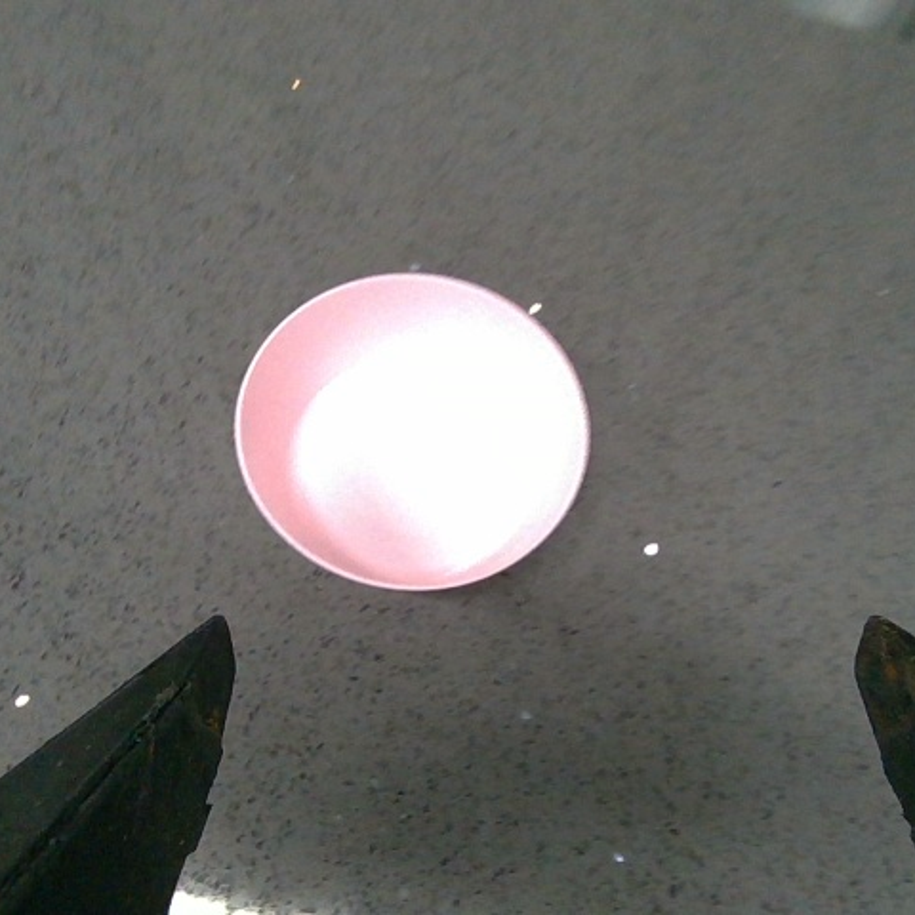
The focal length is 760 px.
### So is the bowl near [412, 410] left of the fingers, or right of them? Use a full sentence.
From the hand's current position, the bowl near [412, 410] is to the left.

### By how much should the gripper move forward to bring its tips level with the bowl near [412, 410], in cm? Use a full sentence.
The approach-axis offset between the TCP and the bowl near [412, 410] is 20.4cm.

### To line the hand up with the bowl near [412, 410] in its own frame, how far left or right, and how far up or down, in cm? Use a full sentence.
To center the bowl near [412, 410] on the tool axis, the gripper moves 3.2cm left and 6.6cm down.

